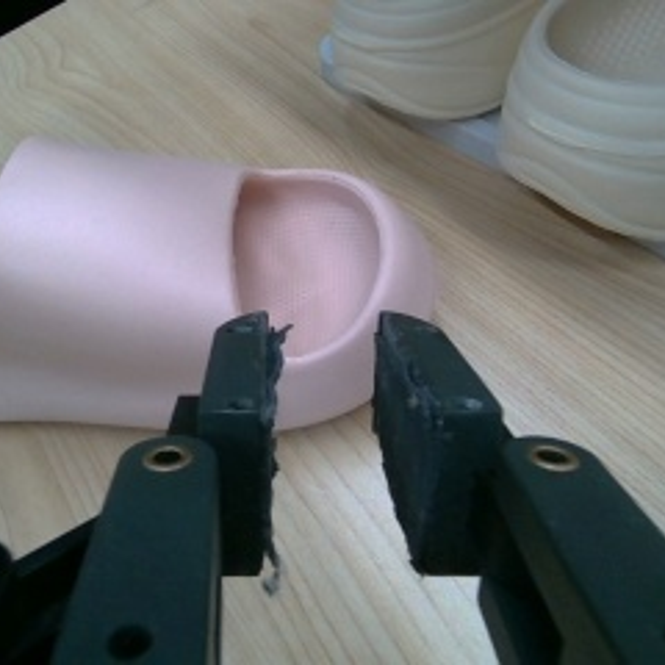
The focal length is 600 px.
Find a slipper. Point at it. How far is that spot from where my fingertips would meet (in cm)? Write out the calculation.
Where the fingertips would meet: at (323, 367), depth: about 11.2 cm
Slipper: at (42, 317), depth: about 17.9 cm
Ahead = object depth - fingertip depth = 17.9 - 11.2 = 6.7 cm
Right of the fingertips: about -7.8 cm
Down from the fingertips: about -1.1 cm
Distance = sqrt(ahead^2 + right^2 + down^2) = sqrt(6.7^2 + (-7.8)^2 + (-1.1)^2) = 10.3 cm
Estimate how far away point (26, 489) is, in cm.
21.2
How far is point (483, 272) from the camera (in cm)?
21.8
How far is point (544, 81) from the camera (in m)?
0.177
